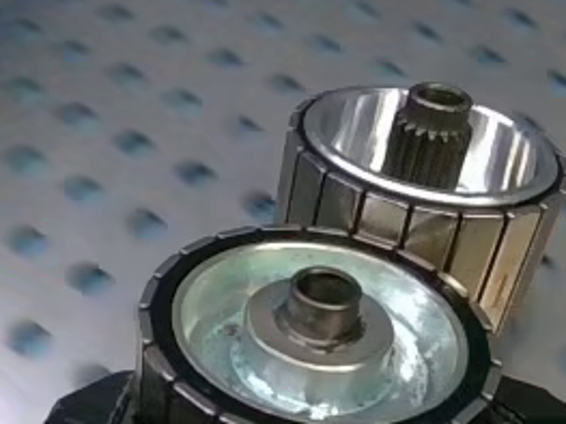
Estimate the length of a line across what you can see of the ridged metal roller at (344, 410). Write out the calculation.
Actual size: about 3.3 cm
Opposite edges: (140, 410), (483, 410)
Apparent size = 483 - 140 = 343 px
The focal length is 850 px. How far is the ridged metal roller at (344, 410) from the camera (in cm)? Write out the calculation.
Distance from the camera = focal length * actual size / apparent size = 850 * 3.3 / 343 = 8.2 cm
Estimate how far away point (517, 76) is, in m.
0.178
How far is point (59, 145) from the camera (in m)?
0.170
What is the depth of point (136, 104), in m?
0.177
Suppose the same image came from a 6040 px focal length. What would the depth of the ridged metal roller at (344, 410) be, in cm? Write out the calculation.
Distance from the camera = focal length * actual size / apparent size = 6040 * 3.3 / 343 = 58.1 cm
